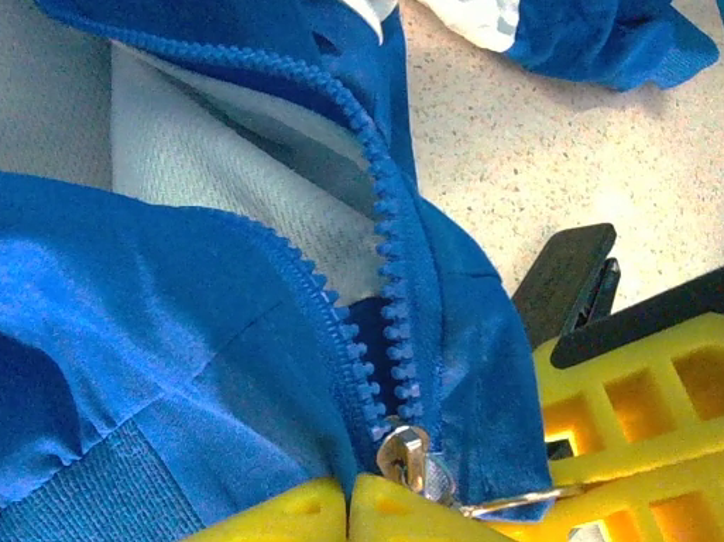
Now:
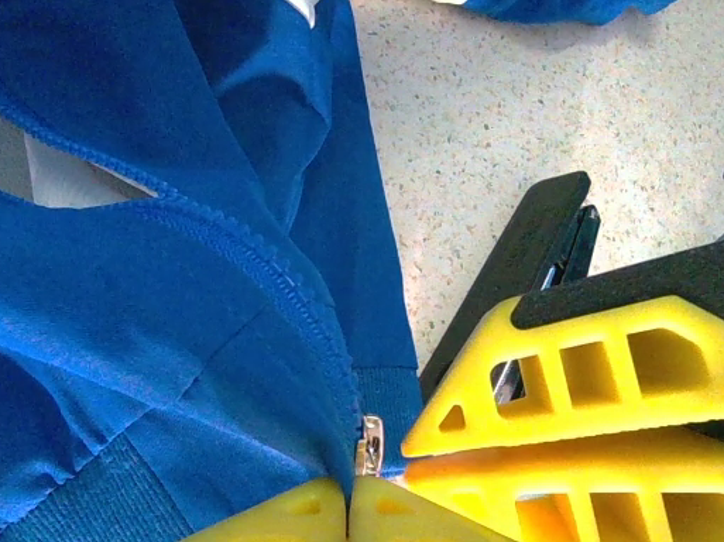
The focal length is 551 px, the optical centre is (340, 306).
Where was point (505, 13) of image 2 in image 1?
[541, 66]
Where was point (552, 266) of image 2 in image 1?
[578, 313]
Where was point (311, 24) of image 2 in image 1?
[380, 40]
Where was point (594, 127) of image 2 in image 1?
[612, 186]
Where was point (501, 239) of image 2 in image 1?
[524, 282]
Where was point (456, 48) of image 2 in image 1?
[493, 93]
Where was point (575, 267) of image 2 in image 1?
[596, 316]
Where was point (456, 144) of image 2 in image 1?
[487, 184]
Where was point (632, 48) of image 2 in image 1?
[647, 118]
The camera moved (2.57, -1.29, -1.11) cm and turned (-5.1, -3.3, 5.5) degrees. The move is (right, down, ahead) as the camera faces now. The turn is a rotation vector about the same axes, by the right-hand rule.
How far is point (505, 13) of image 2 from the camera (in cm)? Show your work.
Same point in image 1: (541, 66)
Lens distortion: small
Corrected for the turn = (541, 66) rotated by (5.1, 3.3, -5.5) degrees = (560, -23)
Disparity in x = 560 - 505 = 55 px
Pixels from centre = 560 - 340 = 220 px
Depth = (focal length · move right - pixels from centre · move ahead) / disparity = (551 · 2.57 - 220 · (-1.11)) / 55 = (1416.07 - (-244.2)) / 55 = 1660.27 / 55 = 30.2 cm
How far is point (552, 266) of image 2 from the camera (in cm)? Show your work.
Same point in image 1: (578, 313)
Lens distortion: small
Corrected for the turn = (578, 313) rotated by (5.1, 3.3, -5.5) degrees = (615, 238)
Disparity in x = 615 - 552 = 63 px
Pixels from centre = 615 - 340 = 275 px
Depth = (focal length · move right - pixels from centre · move ahead) / disparity = (551 · 2.57 - 275 · (-1.11)) / 63 = (1416.07 - (-305.25)) / 63 = 1721.32 / 63 = 27.3 cm
